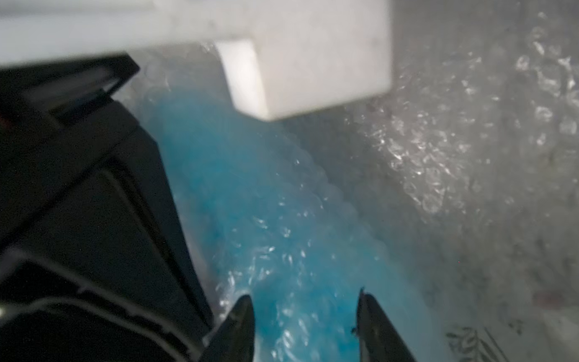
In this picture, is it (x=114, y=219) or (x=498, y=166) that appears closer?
(x=114, y=219)

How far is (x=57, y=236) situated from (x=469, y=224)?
0.14 m

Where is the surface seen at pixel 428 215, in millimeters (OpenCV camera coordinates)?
(65, 15, 129)

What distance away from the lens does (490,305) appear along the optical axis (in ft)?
0.40

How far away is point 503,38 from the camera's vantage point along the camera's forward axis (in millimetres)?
109

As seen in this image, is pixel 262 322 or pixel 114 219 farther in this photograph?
pixel 262 322

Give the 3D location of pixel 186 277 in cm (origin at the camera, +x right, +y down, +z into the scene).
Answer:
(-3.4, 3.0, 10.2)

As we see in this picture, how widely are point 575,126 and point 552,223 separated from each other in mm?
37

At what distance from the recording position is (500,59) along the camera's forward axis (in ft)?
0.36

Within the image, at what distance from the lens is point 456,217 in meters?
0.12

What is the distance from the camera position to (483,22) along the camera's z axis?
11.1 centimetres

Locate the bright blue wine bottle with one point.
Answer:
[269,208]

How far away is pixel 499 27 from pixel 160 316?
16.1 centimetres

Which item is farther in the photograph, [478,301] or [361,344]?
[478,301]

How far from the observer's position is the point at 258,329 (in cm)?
11.9

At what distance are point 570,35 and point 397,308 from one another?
12.9 cm

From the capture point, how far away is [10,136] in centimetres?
7.0

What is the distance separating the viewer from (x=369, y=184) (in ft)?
0.46
